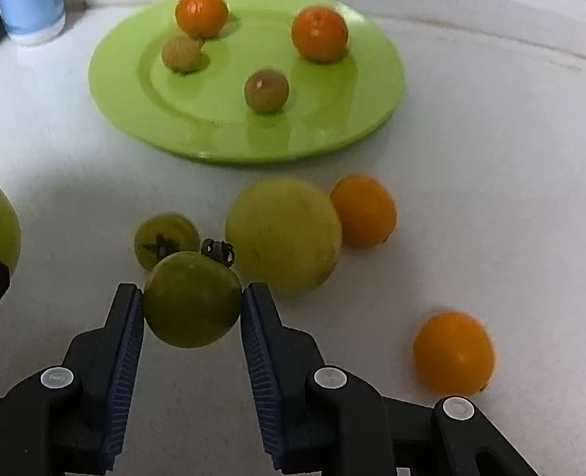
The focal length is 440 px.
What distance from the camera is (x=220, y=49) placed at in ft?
1.01

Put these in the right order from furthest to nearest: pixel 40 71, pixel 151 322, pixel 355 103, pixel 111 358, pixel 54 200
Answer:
pixel 40 71, pixel 355 103, pixel 54 200, pixel 151 322, pixel 111 358

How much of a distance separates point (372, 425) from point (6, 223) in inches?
4.85

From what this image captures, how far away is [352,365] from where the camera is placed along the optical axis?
0.610 ft

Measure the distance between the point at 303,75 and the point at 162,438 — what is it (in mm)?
246

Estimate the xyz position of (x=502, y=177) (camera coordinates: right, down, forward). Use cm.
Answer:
(13.9, -3.4, 26.2)

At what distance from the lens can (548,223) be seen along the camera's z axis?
243 millimetres

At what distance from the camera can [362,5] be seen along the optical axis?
1.191ft

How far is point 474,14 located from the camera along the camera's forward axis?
1.186ft

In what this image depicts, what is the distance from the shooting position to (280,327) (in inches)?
4.04

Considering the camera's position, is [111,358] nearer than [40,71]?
Yes

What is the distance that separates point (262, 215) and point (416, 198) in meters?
0.11

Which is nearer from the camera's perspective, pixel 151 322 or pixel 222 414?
pixel 151 322

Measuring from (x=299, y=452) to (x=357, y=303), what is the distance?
0.439 ft

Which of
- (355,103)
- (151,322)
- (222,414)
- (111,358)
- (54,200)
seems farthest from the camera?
(355,103)

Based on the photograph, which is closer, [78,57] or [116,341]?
[116,341]

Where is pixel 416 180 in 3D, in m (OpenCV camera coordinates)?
(0.074, -0.032, 0.252)

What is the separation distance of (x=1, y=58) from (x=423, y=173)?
35.9 cm

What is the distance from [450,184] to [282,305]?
0.423 feet

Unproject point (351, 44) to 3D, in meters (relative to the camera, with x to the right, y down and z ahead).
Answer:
(0.049, -0.143, 0.307)

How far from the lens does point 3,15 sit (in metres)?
0.28

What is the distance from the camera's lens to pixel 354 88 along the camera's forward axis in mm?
278

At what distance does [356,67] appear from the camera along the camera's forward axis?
29.5 cm
